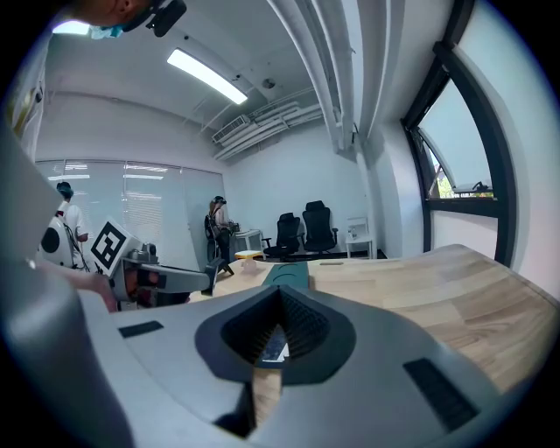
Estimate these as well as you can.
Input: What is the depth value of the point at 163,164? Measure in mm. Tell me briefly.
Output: The point at 163,164 lies at roughly 1963 millimeters from the camera.
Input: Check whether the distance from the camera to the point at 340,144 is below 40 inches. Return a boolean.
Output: false
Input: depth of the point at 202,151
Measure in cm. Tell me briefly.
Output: Measured from the camera, the point at 202,151 is 276.0 centimeters away.
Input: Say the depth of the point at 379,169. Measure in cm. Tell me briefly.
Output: Looking through the camera, the point at 379,169 is about 152.8 centimeters away.
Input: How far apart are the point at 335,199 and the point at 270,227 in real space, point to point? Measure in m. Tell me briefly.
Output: The real-world distance between the point at 335,199 and the point at 270,227 is approximately 1.516 meters.
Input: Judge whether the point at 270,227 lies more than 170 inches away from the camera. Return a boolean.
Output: false
